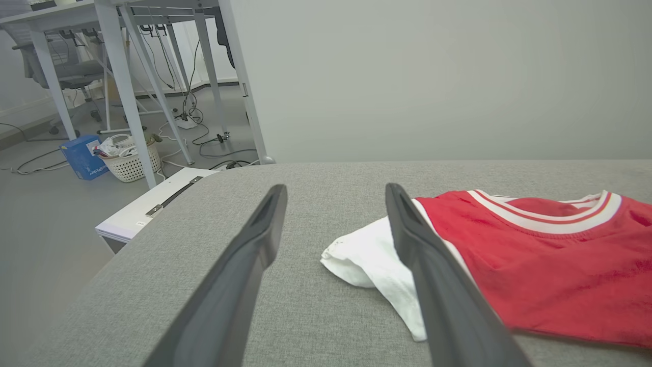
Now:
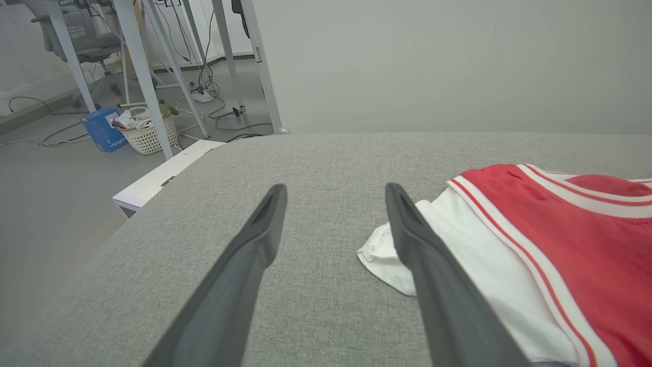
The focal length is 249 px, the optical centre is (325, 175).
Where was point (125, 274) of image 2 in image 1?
[124, 302]
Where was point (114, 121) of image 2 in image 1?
[96, 149]
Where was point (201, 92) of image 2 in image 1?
[185, 118]
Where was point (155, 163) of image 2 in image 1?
[138, 191]
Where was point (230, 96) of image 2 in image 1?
[214, 122]
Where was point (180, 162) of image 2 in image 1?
[165, 191]
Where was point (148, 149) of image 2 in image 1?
[130, 176]
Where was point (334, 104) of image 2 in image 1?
[315, 134]
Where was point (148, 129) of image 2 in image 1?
[131, 157]
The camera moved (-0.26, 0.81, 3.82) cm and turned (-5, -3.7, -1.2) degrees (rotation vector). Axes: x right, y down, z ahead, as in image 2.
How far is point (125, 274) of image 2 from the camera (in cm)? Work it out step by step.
Match in image 1: (124, 302)
Lens distortion: too large to triangulate
Depth by eye ≈ 22.1 cm
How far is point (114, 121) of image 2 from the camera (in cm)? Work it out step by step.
Match in image 1: (96, 149)
Lens distortion: too large to triangulate
Depth by eye ≈ 111.8 cm
